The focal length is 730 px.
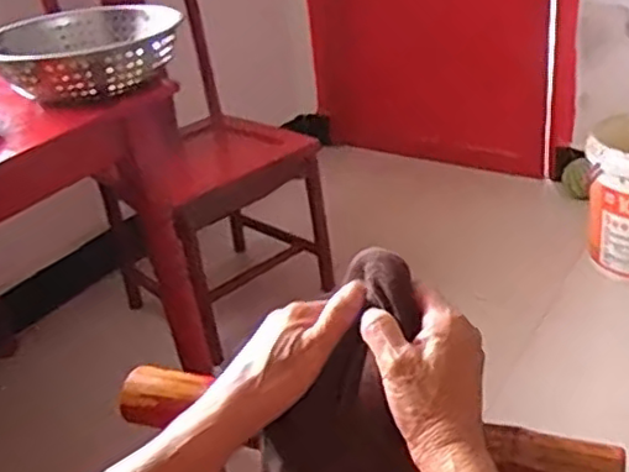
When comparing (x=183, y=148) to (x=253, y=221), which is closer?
(x=183, y=148)

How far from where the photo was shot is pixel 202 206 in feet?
5.788

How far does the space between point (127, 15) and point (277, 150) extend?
636mm

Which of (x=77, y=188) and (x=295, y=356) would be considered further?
(x=77, y=188)

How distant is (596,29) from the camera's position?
2089 millimetres

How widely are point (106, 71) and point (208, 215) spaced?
2.477 ft

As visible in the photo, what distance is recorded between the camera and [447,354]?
44.3cm

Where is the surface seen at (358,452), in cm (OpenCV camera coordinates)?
(3.0, 14.2, 48.1)

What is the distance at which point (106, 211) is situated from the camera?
7.086 ft

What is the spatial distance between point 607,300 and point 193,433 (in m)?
1.673

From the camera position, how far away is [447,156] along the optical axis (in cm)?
281.5

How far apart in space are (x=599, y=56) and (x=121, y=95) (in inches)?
61.45

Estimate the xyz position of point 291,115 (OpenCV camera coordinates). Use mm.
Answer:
(-90, -476, 2882)

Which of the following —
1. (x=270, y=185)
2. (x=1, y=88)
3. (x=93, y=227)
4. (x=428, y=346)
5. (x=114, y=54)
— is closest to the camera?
(x=428, y=346)

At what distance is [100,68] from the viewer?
1.076 m

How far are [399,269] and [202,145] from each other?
147.6 centimetres

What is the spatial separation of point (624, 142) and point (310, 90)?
127.1 cm

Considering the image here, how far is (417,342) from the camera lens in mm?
458

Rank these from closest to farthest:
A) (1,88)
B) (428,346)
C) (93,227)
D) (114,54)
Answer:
(428,346), (114,54), (1,88), (93,227)

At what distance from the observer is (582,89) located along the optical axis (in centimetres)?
216.7

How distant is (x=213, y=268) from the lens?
90.08 inches

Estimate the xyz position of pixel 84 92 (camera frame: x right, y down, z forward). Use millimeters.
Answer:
(-333, -210, 1092)

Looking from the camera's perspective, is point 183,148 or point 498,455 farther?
point 183,148
